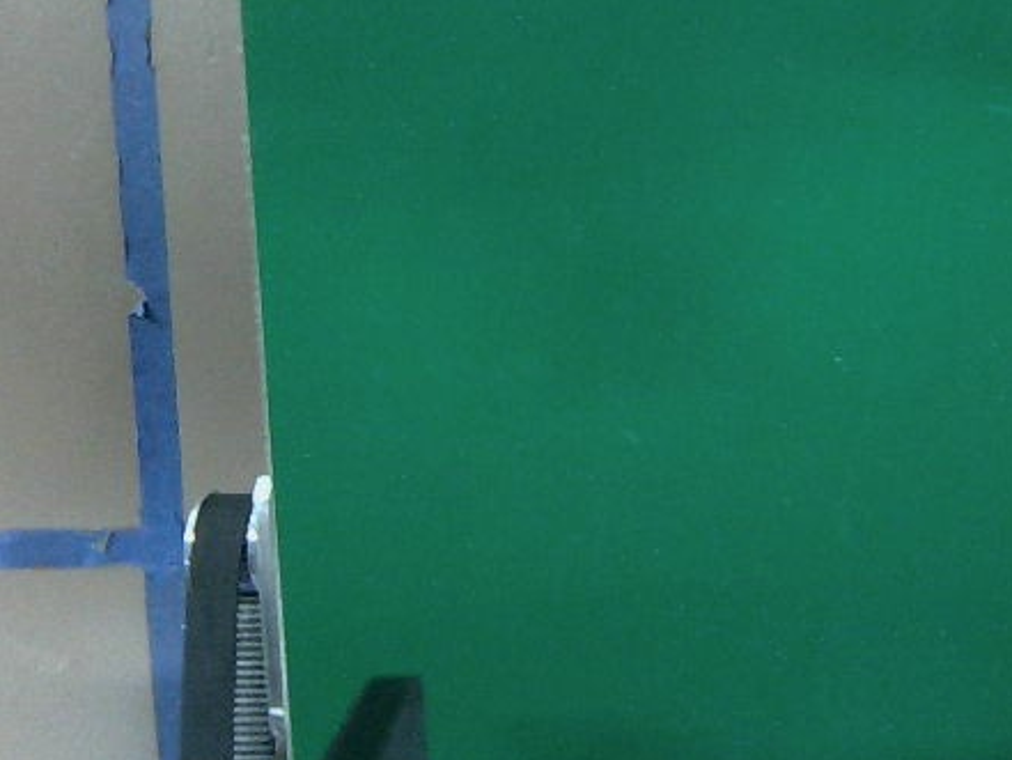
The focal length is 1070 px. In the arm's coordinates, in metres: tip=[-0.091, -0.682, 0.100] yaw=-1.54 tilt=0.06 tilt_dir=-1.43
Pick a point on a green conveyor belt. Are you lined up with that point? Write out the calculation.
Green conveyor belt: pixel (696, 92)
Where the gripper would land: (720, 617)
Gap right in the picture ≈ -0.002 m
Gap up in the picture ≈ 0.091 m
Picture right, in the arm's axes = (cos(yaw), sin(yaw)) = (cos(-1.54), sin(-1.54)) = (0.031, -1.000)
Picture up, in the arm's axes = (-sin(yaw), cos(yaw)) = (1.000, 0.031)
Move = gap right × picture right + gap up × picture up = -0.002 × (0.031, -1.000) + 0.091 × (1.000, 0.031) = (0.091, 0.005) m
Goal = tip + move = (-0.091, -0.682) + (0.091, 0.005) = (0.000, -0.677) m
Length of the move = √(0.091² + 0.005²) = 0.091 m
Lined up (within 0.02 m)? 0.091 ≥ 0.02, so no
